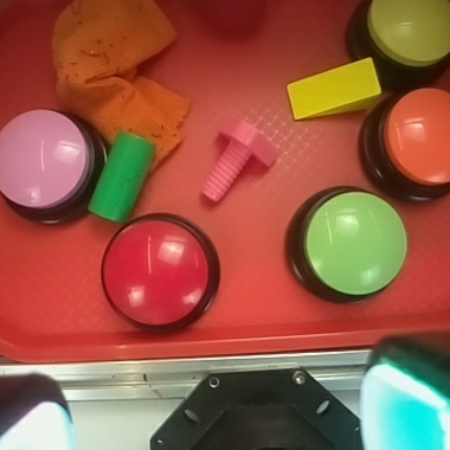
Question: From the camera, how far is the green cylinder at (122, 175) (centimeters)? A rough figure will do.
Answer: 27 centimeters from the camera.

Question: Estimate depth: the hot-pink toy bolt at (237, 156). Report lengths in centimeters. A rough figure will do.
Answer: About 28 centimeters from the camera.

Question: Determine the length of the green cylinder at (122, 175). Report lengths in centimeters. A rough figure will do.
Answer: Estimated 6 centimeters.

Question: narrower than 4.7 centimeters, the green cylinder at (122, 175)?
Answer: yes

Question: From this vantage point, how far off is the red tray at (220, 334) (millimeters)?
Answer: I'd estimate 289 millimeters.

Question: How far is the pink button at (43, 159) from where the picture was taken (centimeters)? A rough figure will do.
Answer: It's 27 centimeters away.

